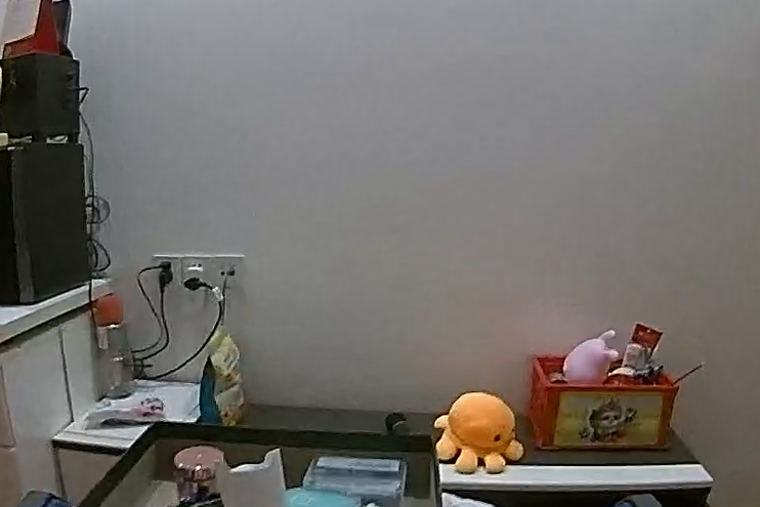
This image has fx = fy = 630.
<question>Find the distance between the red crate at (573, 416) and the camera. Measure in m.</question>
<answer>1.30 m.</answer>
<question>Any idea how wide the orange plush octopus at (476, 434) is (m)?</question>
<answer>0.16 m.</answer>
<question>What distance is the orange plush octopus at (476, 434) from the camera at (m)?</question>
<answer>1.25 m.</answer>
